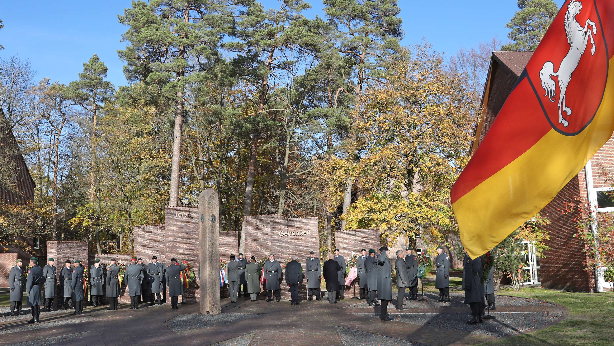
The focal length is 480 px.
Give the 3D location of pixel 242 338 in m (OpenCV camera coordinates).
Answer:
(-1.40, 3.57, 10.36)

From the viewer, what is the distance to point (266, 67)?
31219 mm

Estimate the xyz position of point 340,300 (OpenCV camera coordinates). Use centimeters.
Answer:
(128, 485, 1838)

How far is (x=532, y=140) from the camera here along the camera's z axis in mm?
3193

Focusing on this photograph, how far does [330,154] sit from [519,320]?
63.2ft

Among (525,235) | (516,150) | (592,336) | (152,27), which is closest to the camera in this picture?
(516,150)

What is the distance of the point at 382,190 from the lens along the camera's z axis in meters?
22.0

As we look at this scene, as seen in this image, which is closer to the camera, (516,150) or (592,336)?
(516,150)

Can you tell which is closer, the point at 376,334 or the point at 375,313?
the point at 376,334

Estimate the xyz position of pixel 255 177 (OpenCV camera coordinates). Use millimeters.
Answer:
(-4012, 354, 37719)

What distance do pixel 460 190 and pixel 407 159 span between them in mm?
17736

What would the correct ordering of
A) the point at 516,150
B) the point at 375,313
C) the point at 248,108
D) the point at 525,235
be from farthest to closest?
the point at 248,108 → the point at 525,235 → the point at 375,313 → the point at 516,150

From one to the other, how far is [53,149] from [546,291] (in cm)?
4013

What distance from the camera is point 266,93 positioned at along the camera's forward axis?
32.7 meters

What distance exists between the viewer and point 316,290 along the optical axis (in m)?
18.5

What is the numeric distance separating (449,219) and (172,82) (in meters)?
16.9

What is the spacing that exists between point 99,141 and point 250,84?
1141 centimetres

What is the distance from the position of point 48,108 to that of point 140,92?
1499 cm

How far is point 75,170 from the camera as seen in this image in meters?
40.4

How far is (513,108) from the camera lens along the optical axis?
3.37 metres

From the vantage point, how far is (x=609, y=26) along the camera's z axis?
113 inches

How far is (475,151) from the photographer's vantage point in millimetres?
3637
